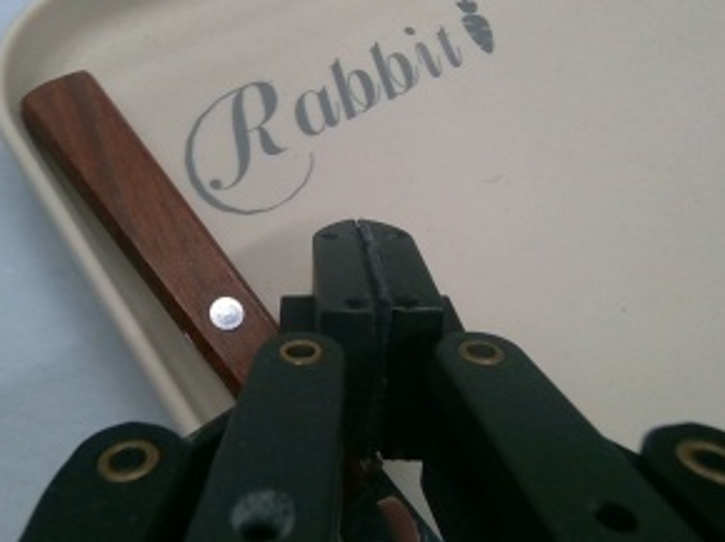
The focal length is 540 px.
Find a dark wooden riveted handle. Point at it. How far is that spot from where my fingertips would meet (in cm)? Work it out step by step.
Where the fingertips would meet: at (351, 269), depth ≈ 11.2 cm
Dark wooden riveted handle: at (136, 211), depth ≈ 10.3 cm
Forward = object depth - fingertip depth = 10.3 - 11.2 = -0.9 cm
Right of the fingertips ≈ -4.1 cm
Down from the fingertips ≈ -1.1 cm
Total distance = √(forward² + right² + down²) = √((-0.9)² + (-4.1)² + (-1.1)²) = 4.3 cm
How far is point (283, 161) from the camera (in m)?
0.125
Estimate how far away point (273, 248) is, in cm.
11.6
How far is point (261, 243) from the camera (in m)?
0.116
